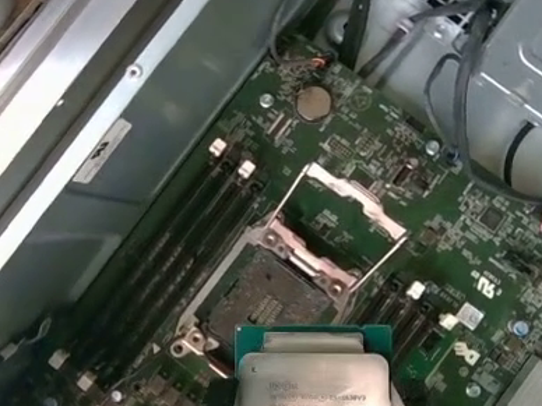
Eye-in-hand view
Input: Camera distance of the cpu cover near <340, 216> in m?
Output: 0.321 m
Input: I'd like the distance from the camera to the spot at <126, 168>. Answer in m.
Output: 0.253 m
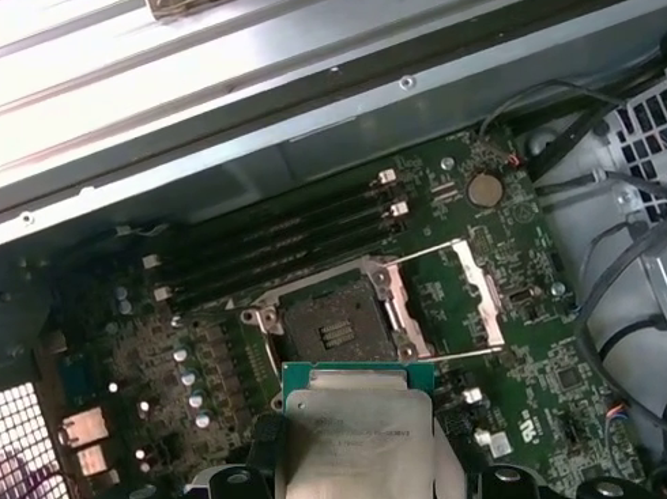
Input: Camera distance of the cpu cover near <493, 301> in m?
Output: 0.326 m
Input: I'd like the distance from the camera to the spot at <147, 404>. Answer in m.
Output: 0.319 m
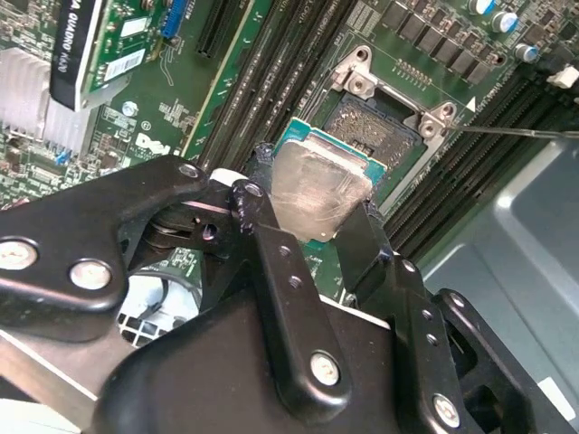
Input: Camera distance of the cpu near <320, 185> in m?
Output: 0.145 m
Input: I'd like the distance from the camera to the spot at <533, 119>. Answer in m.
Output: 0.191 m
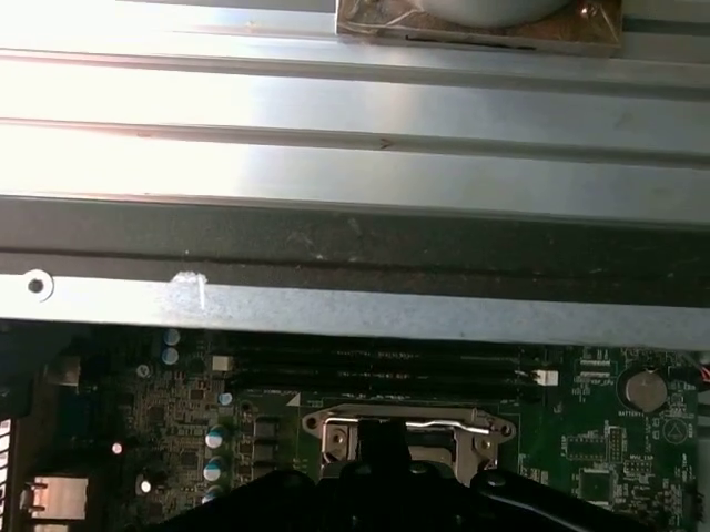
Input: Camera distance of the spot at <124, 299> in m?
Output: 0.066 m
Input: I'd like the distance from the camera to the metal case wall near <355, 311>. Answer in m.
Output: 0.066 m
